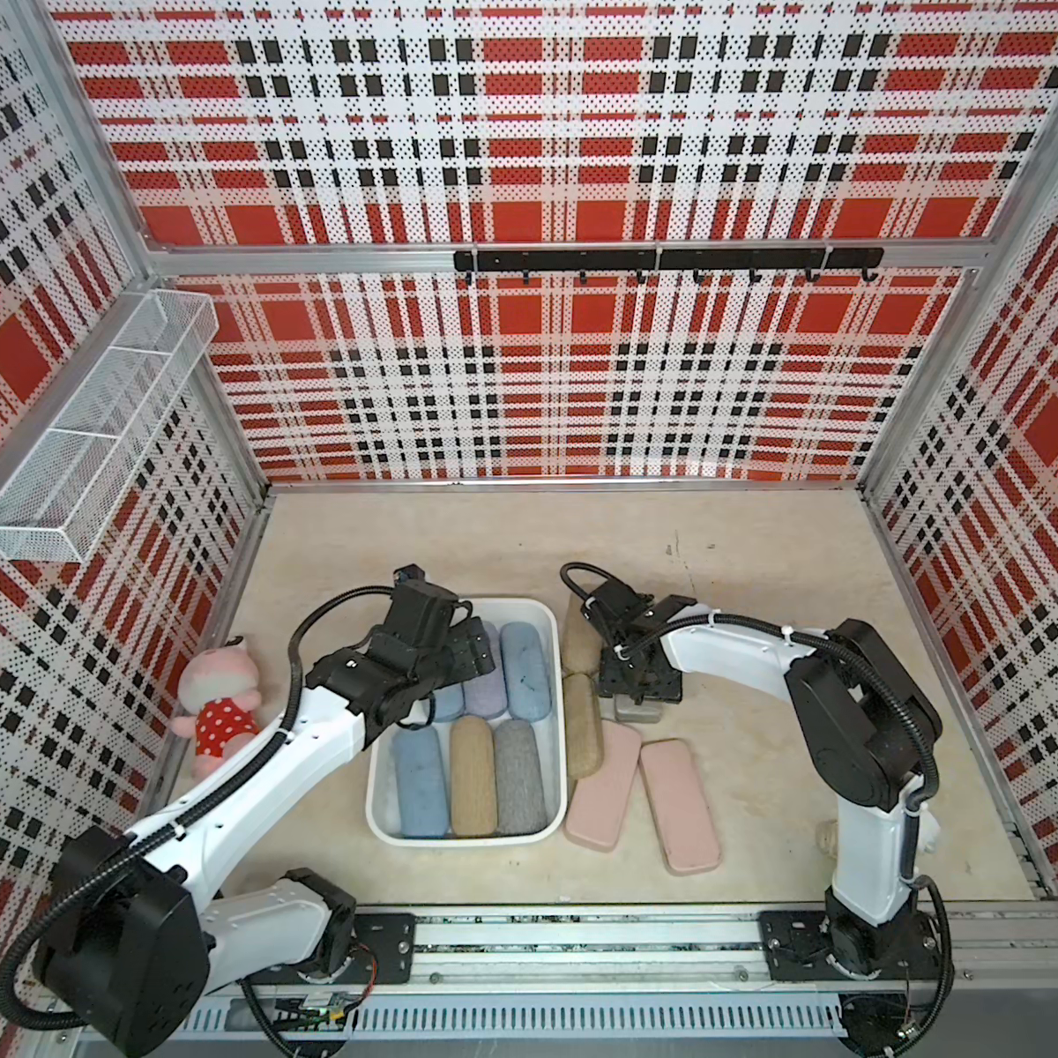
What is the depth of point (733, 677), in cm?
62.4
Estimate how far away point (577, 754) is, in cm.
83.5
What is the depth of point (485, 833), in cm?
80.2
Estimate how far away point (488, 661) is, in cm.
75.7
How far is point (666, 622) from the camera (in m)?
0.690
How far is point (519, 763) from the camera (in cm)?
85.4
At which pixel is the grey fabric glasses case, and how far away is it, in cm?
(520, 809), 81.8 cm
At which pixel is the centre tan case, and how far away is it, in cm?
(473, 778), 84.4 cm
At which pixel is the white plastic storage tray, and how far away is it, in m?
(550, 614), 0.965 m
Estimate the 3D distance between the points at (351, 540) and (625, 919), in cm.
74.4
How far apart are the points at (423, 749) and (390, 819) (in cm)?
9.6
